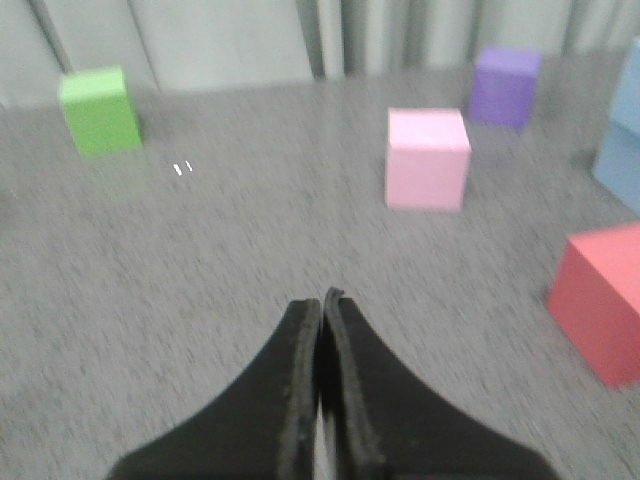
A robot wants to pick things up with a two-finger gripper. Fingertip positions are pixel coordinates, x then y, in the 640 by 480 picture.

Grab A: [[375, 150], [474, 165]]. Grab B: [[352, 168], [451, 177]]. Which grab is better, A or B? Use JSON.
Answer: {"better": "A", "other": "finger_hits_object"}

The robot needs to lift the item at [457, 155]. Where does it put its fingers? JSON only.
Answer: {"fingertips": [[375, 159], [473, 161]]}

